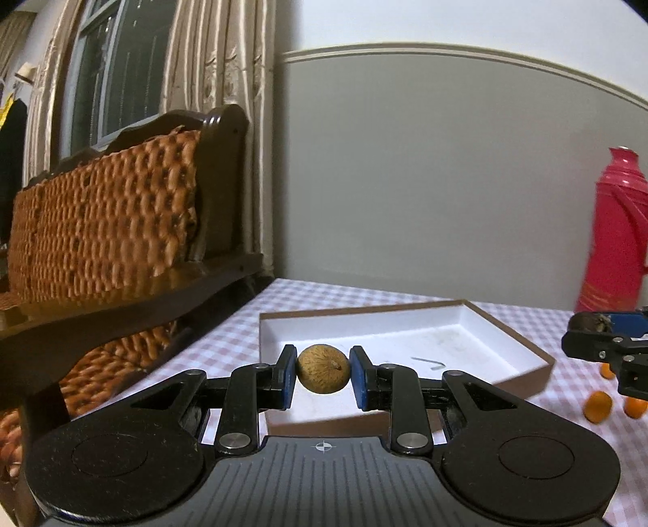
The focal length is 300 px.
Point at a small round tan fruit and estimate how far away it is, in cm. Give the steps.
Location: (322, 368)
Endpoints: (323, 344), (323, 394)
Span in pixels = 394 − 344 = 50 px
Actual span ≈ 2.3 cm
Depth = focal length × actual span / span in pixels = 300 × 2.3 / 50 = 13.8 cm
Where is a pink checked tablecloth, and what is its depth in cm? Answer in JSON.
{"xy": [242, 324], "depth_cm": 46.8}
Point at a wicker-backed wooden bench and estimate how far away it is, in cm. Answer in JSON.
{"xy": [109, 219], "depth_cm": 61.4}
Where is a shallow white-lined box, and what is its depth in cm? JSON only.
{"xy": [502, 336], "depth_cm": 37.0}
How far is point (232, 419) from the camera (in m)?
0.070
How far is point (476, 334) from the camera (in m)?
0.427
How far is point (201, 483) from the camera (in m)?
0.046
